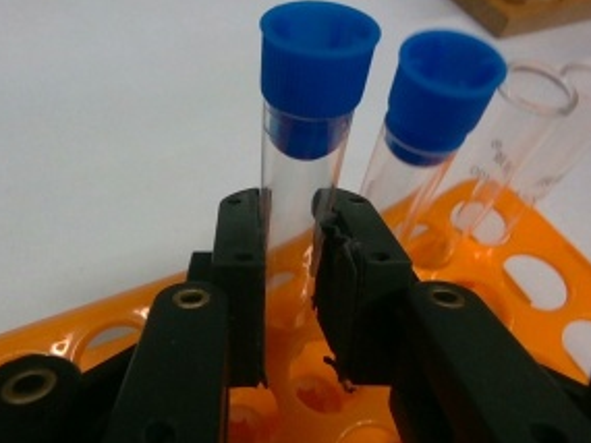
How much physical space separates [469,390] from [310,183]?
3.3 centimetres

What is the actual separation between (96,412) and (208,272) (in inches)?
1.21

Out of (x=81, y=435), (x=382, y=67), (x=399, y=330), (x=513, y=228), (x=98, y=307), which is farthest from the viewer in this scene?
(x=382, y=67)

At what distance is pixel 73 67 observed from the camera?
238 mm

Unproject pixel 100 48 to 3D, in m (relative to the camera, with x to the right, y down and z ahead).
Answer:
(-0.114, -0.101, 0.251)

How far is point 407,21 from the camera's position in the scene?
29.8cm

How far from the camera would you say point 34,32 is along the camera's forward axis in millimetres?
253

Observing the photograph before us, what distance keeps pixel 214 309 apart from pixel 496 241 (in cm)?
10.1

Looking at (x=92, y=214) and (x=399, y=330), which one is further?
(x=92, y=214)

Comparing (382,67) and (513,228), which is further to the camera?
(382,67)

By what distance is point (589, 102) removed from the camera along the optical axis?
3.84 inches

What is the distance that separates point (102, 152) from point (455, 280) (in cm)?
16.3

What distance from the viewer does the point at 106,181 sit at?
196 millimetres

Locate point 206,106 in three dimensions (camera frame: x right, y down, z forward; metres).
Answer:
(-0.047, -0.060, 0.231)

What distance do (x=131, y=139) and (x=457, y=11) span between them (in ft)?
0.774

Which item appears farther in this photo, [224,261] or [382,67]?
[382,67]

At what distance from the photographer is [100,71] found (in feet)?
0.782

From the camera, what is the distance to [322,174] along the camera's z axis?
6.7 cm

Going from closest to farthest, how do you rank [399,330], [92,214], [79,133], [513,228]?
[399,330]
[513,228]
[92,214]
[79,133]

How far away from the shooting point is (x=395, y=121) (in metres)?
0.080

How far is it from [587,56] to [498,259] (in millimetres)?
228

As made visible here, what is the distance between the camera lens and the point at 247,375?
0.284 ft

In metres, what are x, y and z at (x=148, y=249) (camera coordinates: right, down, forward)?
(-0.060, 0.011, 0.178)
